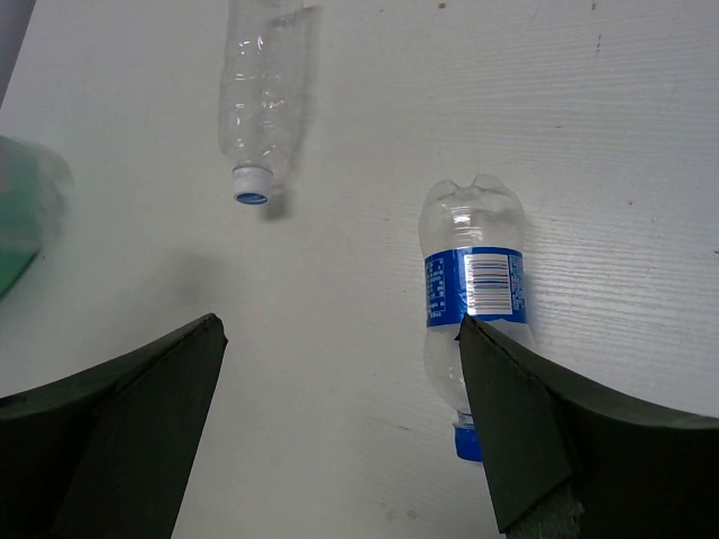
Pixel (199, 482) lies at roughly 361 millimetres from the camera.
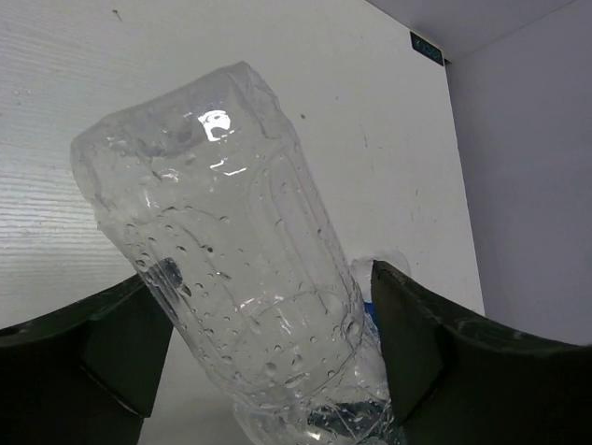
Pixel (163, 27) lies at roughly 324 millimetres from the camera.
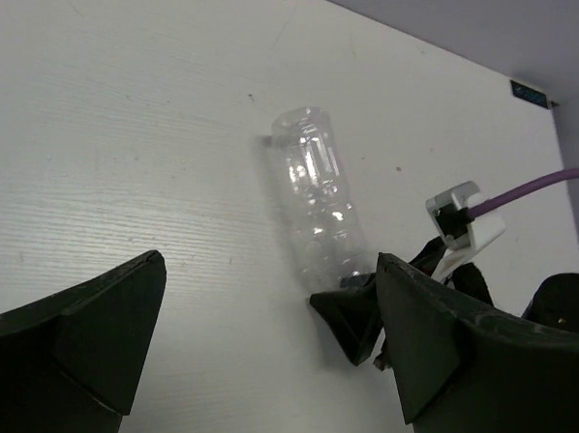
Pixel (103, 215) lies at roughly 313 millimetres from the camera.
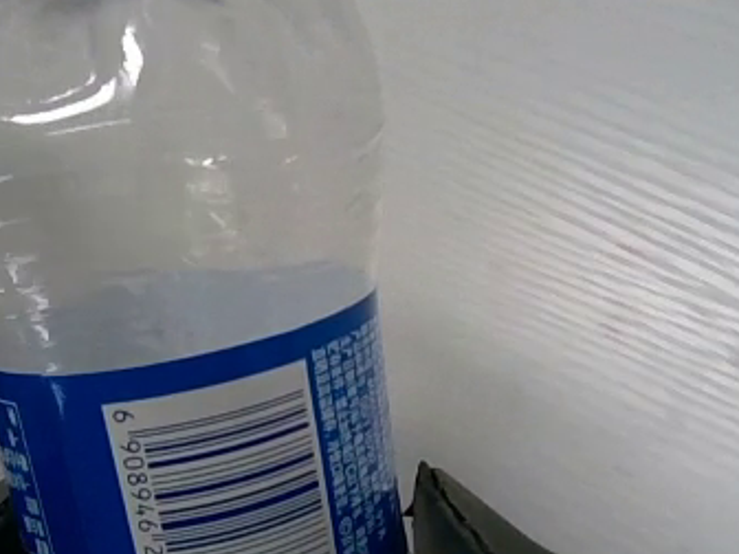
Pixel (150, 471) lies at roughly 99 millimetres from the camera.
